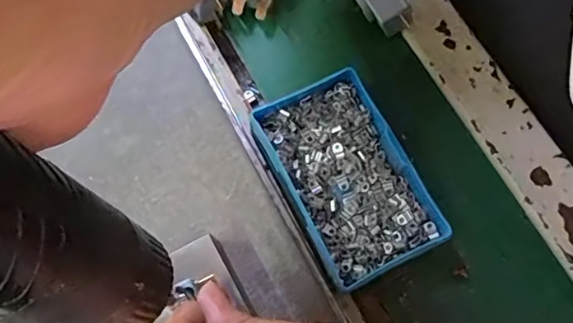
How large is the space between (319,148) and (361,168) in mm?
28

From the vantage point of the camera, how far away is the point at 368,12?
34.0 centimetres

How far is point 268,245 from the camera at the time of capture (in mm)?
281

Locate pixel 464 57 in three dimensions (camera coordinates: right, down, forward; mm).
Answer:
(114, -67, 339)

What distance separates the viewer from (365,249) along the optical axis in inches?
11.71

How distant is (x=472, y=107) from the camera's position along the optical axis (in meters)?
0.33

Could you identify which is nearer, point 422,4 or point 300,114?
point 300,114

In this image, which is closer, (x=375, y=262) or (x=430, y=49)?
(x=375, y=262)

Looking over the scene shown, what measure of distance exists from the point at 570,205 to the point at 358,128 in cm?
13.1

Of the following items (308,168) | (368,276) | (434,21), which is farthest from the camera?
(434,21)

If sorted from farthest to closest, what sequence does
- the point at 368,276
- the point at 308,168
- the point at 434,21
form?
the point at 434,21 → the point at 308,168 → the point at 368,276

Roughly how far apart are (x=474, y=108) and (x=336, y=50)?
0.10 meters

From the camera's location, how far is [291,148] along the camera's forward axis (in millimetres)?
315

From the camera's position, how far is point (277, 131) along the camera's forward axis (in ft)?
1.03

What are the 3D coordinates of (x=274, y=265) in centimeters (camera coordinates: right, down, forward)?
(-0.6, 5.4, 27.6)

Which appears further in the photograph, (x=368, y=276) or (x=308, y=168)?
(x=308, y=168)

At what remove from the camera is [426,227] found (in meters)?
0.30

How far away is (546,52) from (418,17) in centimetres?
8.1

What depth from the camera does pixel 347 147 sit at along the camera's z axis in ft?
1.04

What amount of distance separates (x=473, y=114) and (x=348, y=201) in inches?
3.83

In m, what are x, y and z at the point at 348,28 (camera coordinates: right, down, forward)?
(0.042, -0.090, 0.359)

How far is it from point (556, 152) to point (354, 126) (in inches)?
4.82

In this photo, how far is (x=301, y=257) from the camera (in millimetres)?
280
